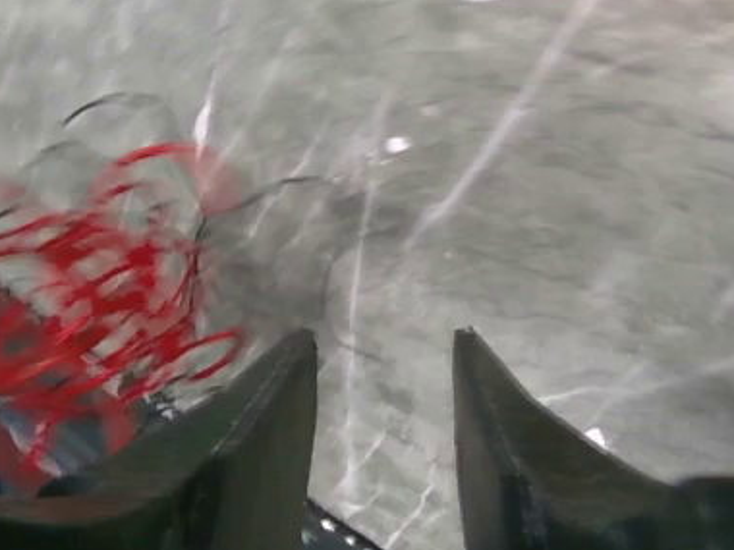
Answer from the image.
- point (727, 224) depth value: 18.2 centimetres.
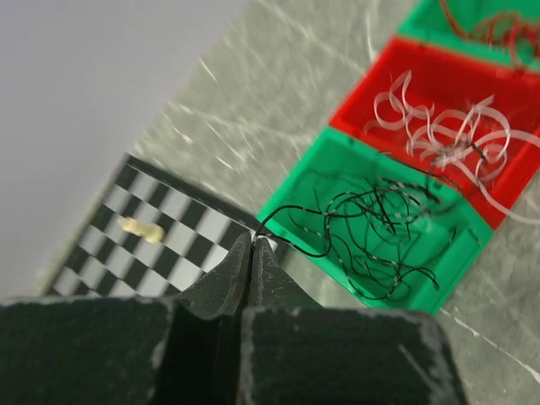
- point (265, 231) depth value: 38.9 centimetres.
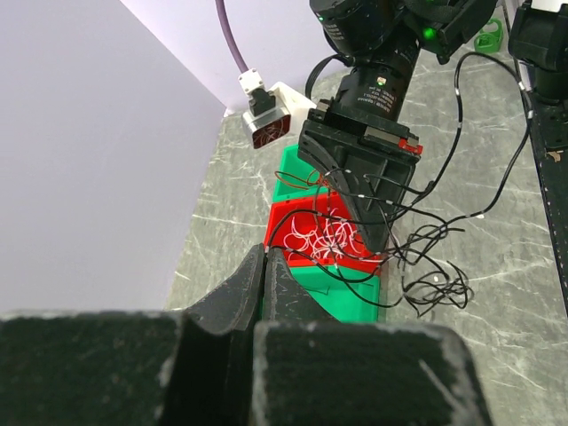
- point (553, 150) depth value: 45.6 centimetres.
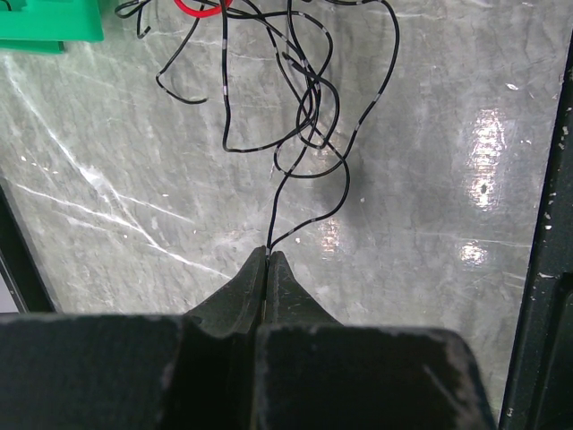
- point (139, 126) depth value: 21.2 centimetres.
